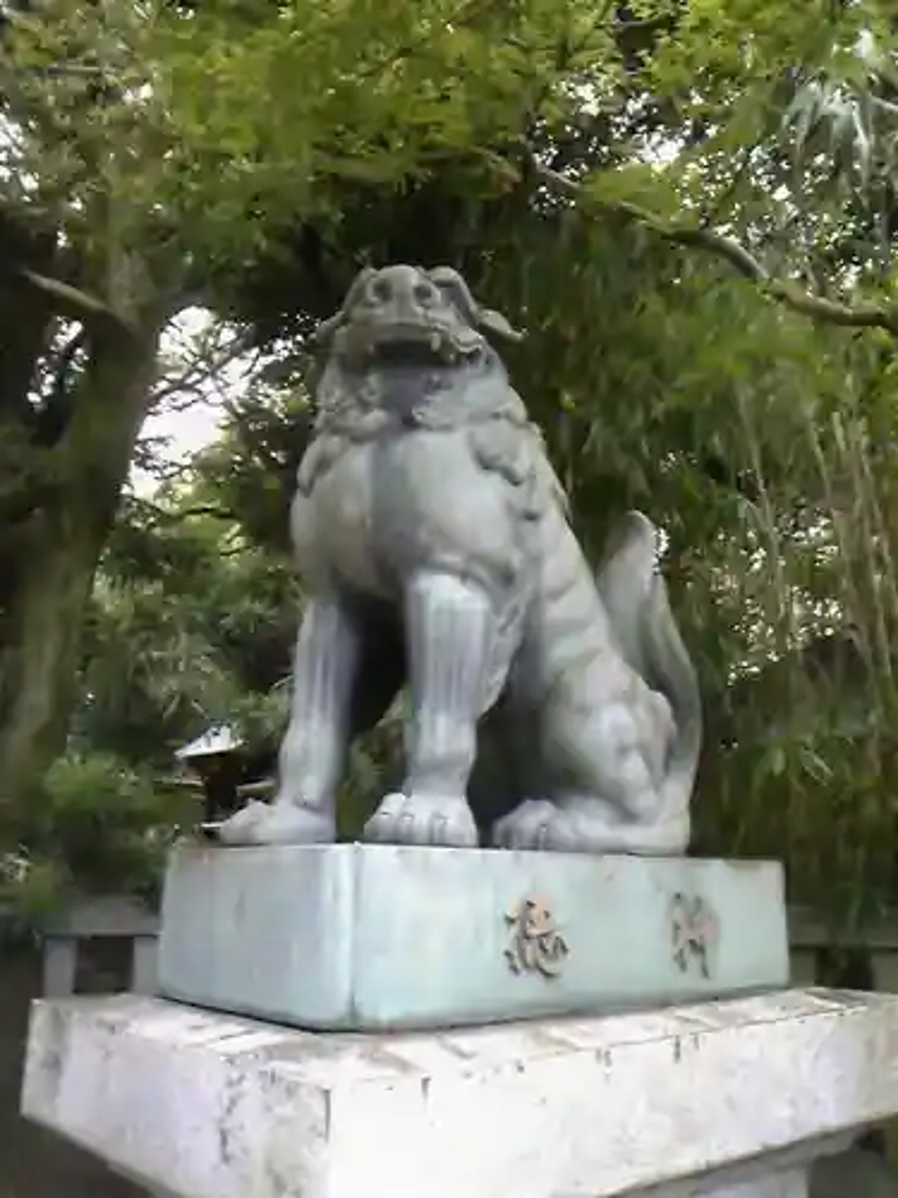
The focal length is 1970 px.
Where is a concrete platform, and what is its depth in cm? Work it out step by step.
Location: (460, 933)
Endpoints: (164, 933), (786, 933)
Span in the image = 786 − 164 = 622 px
Physical span ≈ 103.7 cm
Distance from the camera = focal length × physical span ÷ span in the image = 1970 × 103.7 ÷ 622 = 328.4 cm
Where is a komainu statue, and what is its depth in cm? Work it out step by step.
Location: (470, 607)
Endpoints: (360, 276), (551, 846)
Span in the image = √((551 − 360)² + (846 − 276)²) = 601 px
Physical span ≈ 109.4 cm
Distance from the camera = focal length × physical span ÷ span in the image = 1970 × 109.4 ÷ 601 = 358.6 cm
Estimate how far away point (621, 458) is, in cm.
496.9
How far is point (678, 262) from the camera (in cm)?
510.9
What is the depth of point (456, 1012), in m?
3.153
